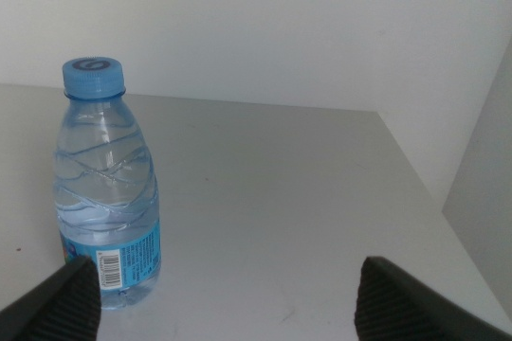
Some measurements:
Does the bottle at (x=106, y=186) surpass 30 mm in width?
yes
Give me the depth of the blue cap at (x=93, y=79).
The distance between the lens and the blue cap at (x=93, y=79) is 214 mm.
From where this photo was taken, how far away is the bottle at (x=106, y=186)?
In camera coordinates, the bottle at (x=106, y=186) has a depth of 242 mm.
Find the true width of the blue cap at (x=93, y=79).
To grasp the blue cap at (x=93, y=79), the gripper must open about 30 mm.
